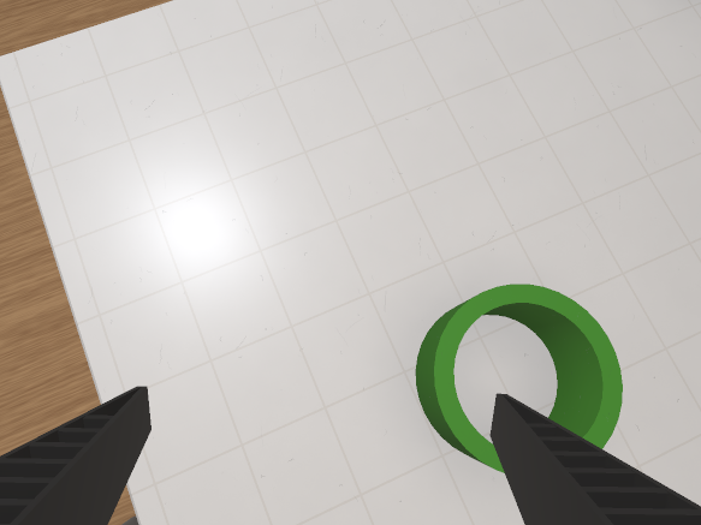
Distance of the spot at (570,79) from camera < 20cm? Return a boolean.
false
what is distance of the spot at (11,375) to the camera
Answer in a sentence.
It's roughly 106.0cm from the lens.
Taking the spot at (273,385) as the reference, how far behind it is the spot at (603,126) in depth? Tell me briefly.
5.5cm behind.
